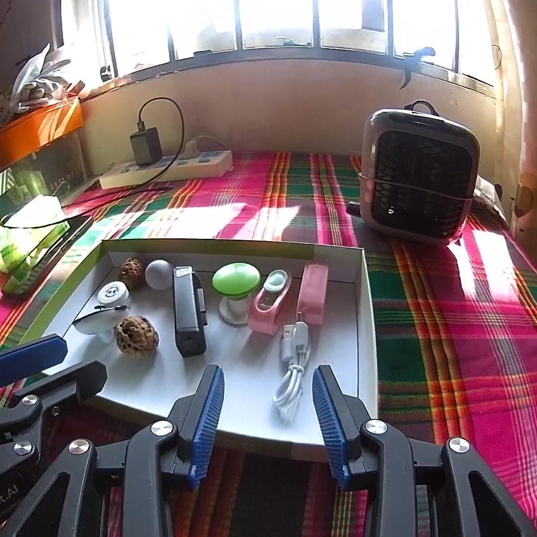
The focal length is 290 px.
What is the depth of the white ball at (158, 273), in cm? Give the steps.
Physical size ≈ 2.5 cm
Endpoints: (157, 289), (160, 259)
Size in the image = √((160 − 157)² + (289 − 259)²) = 30 px
Distance from the camera = focal length × physical size ÷ size in the image = 290 × 2.5 ÷ 30 = 24.2 cm
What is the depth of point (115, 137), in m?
0.50
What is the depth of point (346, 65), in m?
0.36
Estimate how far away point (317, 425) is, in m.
0.15
